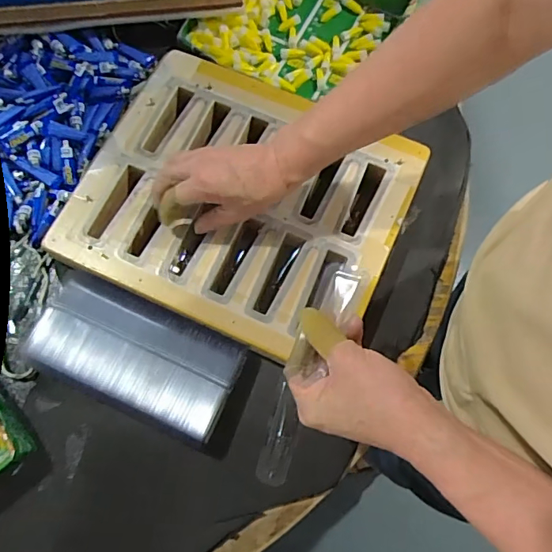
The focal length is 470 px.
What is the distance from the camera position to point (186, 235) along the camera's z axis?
503 mm

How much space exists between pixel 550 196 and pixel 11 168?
0.535m

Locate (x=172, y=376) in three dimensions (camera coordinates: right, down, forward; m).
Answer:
(-0.103, 0.100, 0.472)

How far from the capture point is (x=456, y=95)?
377mm

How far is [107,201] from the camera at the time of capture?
520 mm

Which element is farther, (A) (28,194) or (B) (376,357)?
(A) (28,194)

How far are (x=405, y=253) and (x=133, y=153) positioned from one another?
330 millimetres

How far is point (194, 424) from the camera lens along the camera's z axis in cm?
45.3

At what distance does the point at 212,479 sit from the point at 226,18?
0.555m

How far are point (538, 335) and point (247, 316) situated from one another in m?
0.264

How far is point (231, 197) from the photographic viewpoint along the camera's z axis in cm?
44.6

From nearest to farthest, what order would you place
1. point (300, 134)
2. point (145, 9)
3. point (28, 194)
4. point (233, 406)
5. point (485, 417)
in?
1. point (485, 417)
2. point (300, 134)
3. point (233, 406)
4. point (28, 194)
5. point (145, 9)

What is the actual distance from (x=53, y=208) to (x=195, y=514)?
1.185 feet

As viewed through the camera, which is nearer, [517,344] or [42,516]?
[517,344]

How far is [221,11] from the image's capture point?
600 mm

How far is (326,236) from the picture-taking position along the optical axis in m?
0.508

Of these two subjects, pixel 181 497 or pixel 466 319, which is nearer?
pixel 466 319

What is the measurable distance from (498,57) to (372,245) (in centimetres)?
21.5

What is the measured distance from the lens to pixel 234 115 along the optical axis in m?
0.552

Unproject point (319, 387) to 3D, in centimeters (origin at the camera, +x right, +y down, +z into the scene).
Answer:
(3.2, 8.2, 34.8)

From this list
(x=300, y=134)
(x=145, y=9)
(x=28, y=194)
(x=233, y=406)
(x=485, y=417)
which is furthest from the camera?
(x=145, y=9)

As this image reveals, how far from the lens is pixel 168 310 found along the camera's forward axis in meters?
0.488

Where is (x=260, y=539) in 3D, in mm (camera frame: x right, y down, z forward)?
(-15, 257, 459)
